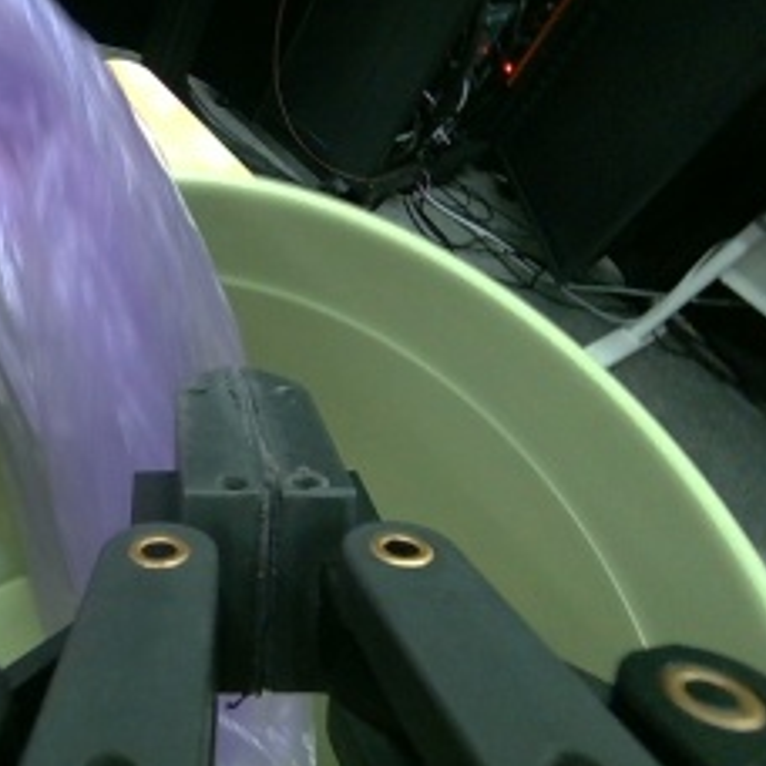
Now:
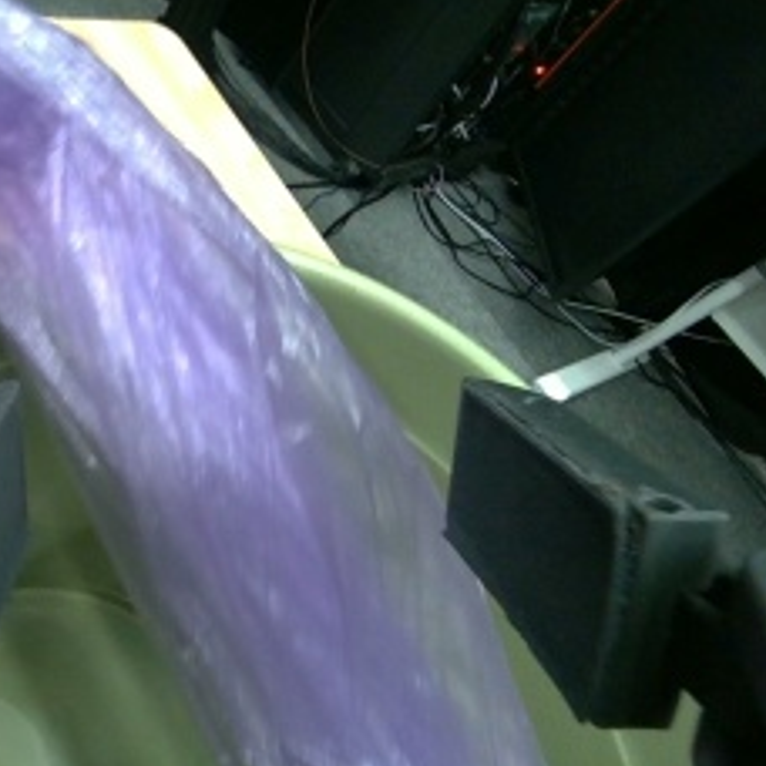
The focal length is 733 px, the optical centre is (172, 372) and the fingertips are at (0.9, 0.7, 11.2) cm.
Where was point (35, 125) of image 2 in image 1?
[37, 112]
